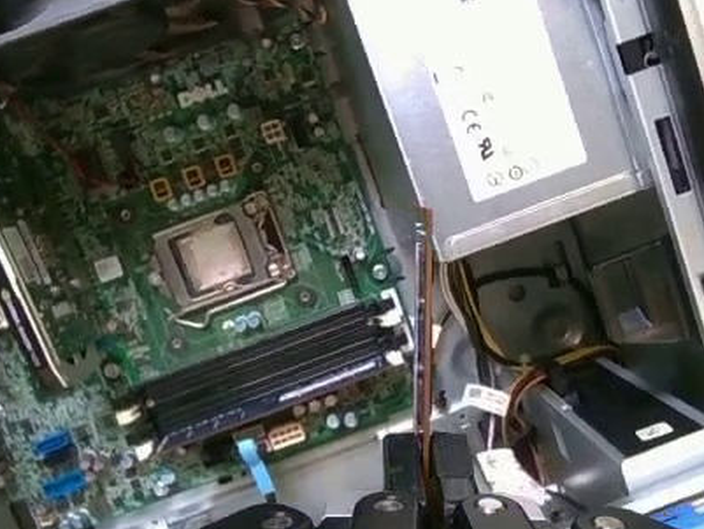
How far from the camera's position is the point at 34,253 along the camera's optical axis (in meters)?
0.328

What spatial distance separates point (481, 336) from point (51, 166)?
25.4 centimetres

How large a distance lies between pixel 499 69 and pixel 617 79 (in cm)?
4.2

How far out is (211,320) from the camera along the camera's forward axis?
0.384 metres

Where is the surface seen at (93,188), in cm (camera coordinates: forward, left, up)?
(37.7, 13.9, 4.1)

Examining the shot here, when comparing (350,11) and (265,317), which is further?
(265,317)

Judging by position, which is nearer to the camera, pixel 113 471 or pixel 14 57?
pixel 14 57

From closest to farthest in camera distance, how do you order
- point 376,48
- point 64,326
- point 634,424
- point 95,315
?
point 376,48, point 634,424, point 64,326, point 95,315

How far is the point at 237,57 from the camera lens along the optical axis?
374 millimetres

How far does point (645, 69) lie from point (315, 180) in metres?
0.193

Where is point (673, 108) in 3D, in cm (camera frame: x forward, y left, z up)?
(23.1, -10.9, 5.3)

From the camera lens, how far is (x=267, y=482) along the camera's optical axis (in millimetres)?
379

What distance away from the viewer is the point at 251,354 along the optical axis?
1.254 feet

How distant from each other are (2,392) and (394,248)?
231 mm

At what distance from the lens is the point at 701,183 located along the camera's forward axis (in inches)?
9.17

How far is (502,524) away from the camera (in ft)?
0.370

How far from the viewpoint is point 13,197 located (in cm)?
32.8

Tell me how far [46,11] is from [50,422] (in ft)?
0.789

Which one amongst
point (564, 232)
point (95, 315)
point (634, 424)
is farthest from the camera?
point (564, 232)

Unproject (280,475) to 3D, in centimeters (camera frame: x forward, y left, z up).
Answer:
(41.0, 4.3, -12.5)

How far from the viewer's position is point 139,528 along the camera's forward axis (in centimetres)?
40.3

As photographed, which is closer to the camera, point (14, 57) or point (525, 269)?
point (14, 57)

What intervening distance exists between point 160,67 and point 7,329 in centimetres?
16.4
